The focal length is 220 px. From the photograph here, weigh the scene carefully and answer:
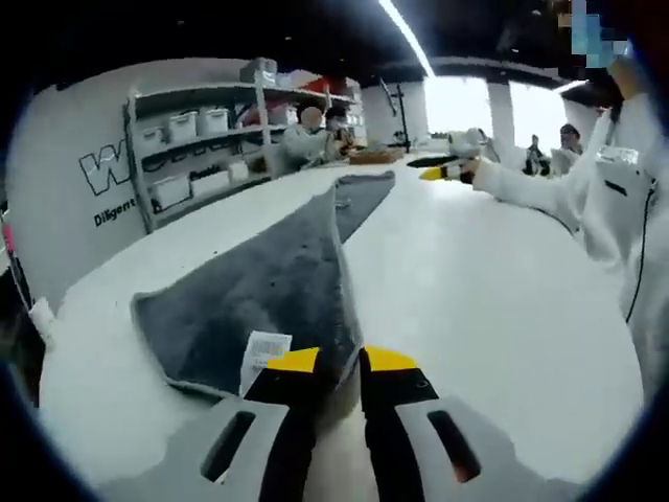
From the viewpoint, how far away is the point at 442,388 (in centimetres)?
10.5

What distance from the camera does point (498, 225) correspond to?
0.292 meters

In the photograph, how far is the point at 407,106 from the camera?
479.5 cm

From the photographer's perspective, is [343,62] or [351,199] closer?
[351,199]

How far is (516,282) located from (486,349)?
9.9 centimetres

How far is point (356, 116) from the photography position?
4.158 m

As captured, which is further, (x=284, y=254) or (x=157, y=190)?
(x=157, y=190)

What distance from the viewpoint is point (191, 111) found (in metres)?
1.816

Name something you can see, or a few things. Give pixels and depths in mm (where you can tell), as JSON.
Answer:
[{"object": "white table", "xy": [492, 304], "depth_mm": 157}, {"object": "white tag", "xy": [263, 356]}, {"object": "white sleeve", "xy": [533, 194]}, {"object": "grey towel", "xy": [272, 281], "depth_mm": 235}]

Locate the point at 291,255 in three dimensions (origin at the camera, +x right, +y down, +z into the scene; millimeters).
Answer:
(-63, 6, 286)

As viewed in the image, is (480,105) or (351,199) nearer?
(351,199)

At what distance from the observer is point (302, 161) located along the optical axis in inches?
62.12

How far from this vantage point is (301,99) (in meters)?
3.035

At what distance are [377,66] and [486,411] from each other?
18.829 ft

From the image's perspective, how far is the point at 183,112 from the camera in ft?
5.641

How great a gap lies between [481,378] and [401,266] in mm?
150

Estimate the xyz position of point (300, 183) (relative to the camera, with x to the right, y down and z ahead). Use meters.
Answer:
(-0.159, -0.279, 0.878)

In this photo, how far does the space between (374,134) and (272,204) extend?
6.098 metres
